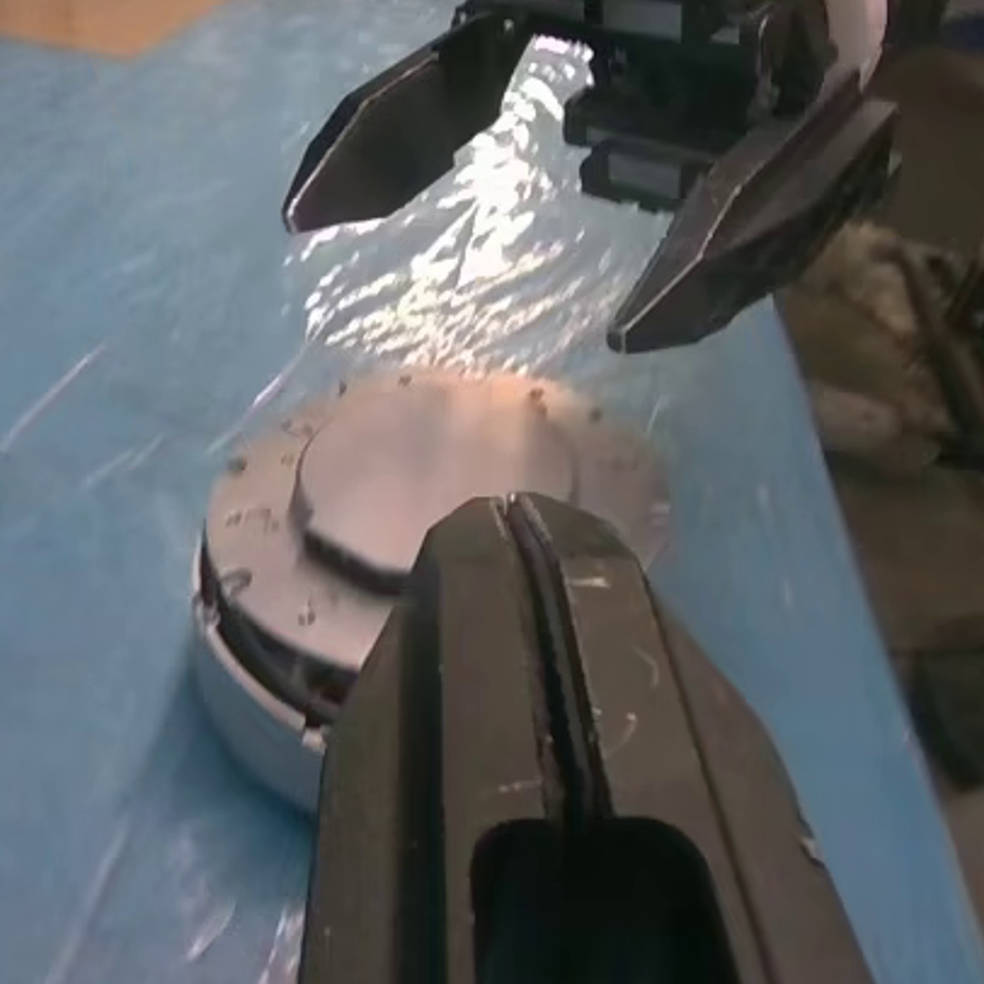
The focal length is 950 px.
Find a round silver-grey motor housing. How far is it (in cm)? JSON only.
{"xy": [325, 510], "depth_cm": 17.5}
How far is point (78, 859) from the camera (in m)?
0.165
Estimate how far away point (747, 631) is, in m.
0.236
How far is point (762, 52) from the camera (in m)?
0.180
